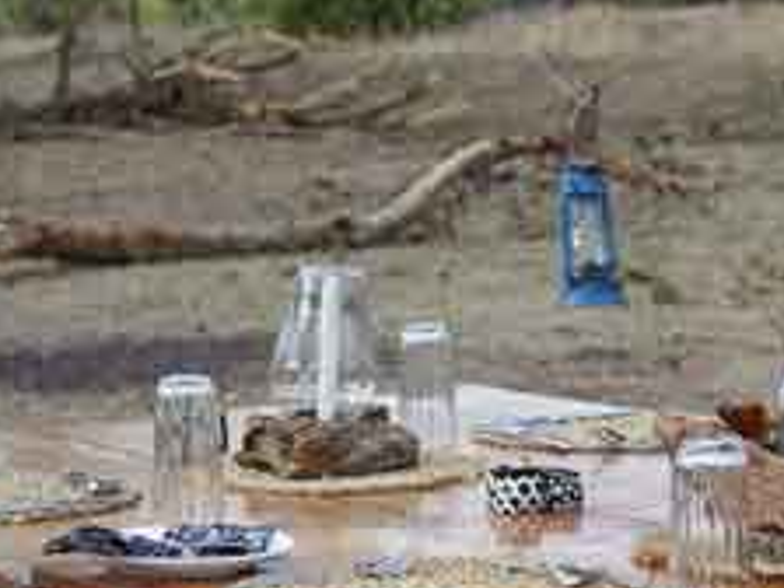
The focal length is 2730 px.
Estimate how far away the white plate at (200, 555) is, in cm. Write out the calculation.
Edges: (114, 556), (288, 554)
Real span: about 15.3 cm
Span in pixels = sqrt((288 - 114)^2 + (556 - 554)^2) = 174 px
Depth = focal length * real span / span in pixels = 2730 * 15.3 / 174 = 240.1 cm
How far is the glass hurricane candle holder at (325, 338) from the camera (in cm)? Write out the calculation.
Edges: (324, 261), (324, 415)
Real span: about 18.0 cm
Span in pixels = 415 - 261 = 154 px
Depth = focal length * real span / span in pixels = 2730 * 18.0 / 154 = 319.1 cm
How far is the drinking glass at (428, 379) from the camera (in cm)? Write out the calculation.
Edges: (421, 320), (431, 455)
Real span: about 15.6 cm
Span in pixels = sqrt((431 - 421)^2 + (455 - 320)^2) = 135 px
Depth = focal length * real span / span in pixels = 2730 * 15.6 / 135 = 315.5 cm
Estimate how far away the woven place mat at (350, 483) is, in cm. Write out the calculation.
Edges: (227, 480), (476, 471)
Real span: about 26.7 cm
Span in pixels = sqrt((476 - 227)^2 + (480 - 471)^2) = 249 px
Depth = focal length * real span / span in pixels = 2730 * 26.7 / 249 = 292.7 cm
